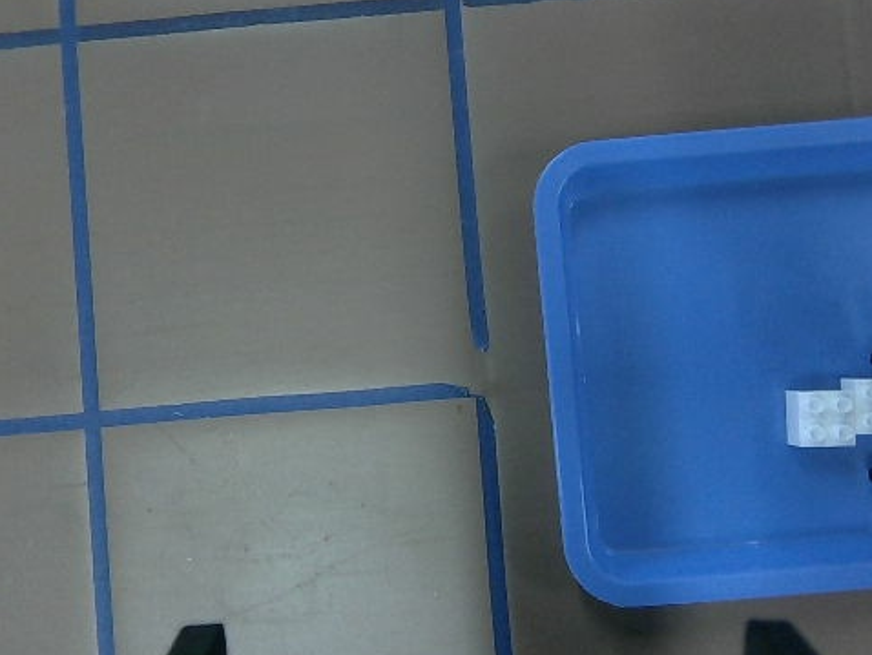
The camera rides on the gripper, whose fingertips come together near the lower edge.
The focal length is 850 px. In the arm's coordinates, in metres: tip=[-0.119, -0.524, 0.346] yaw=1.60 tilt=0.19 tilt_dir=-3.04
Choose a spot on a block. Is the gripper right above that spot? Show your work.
Block: pixel (818, 416)
Going straight down, the gripper lands at: (459, 469)
Offset right in the image ~ 0.208 m
Offset up in the image ~ 0.028 m
Image right, in the arm's axes = (cos(yaw), sin(yaw)) = (cos(1.60), sin(1.60)) = (-0.029, 1.000)
Image up, in the arm's axes = (-sin(yaw), cos(yaw)) = (-1.000, -0.029)
Move = offset right * image right + offset up * image up = 0.208 * (-0.029, 1.000) + 0.028 * (-1.000, -0.029) = (-0.034, 0.207) m
Target = tip + move = (-0.119, -0.524) + (-0.034, 0.207) = (-0.153, -0.317) m
Length of the move = sqrt((-0.034)**2 + 0.207**2) = 0.210 m
Lined up (within 0.02 m)? 0.210 >= 0.02, so no
